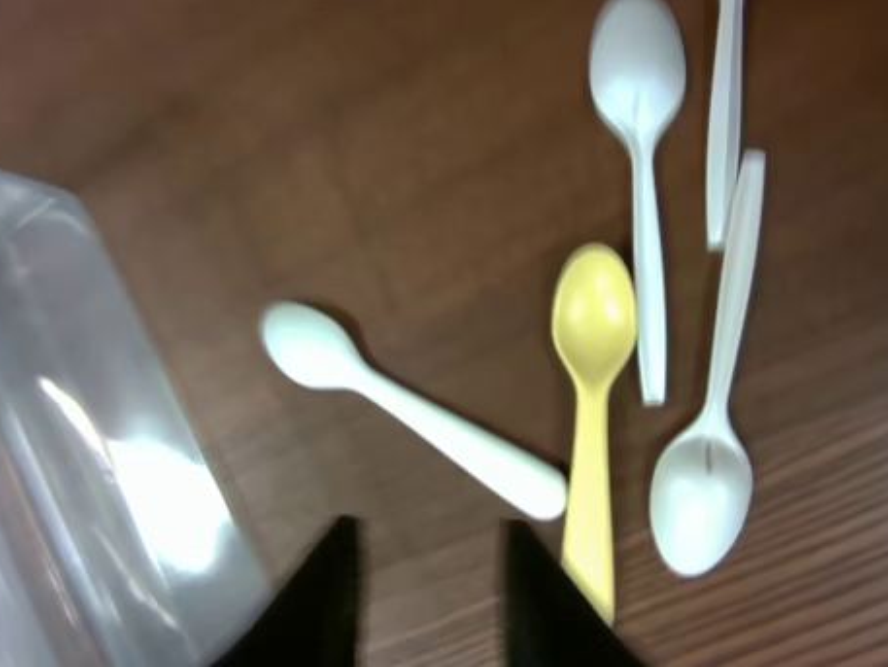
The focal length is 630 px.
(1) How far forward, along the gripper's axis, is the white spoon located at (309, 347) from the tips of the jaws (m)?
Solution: 0.184 m
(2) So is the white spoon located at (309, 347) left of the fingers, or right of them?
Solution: Left
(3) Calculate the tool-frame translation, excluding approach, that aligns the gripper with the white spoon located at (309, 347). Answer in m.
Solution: Left by 0.057 m, down by 0.062 m
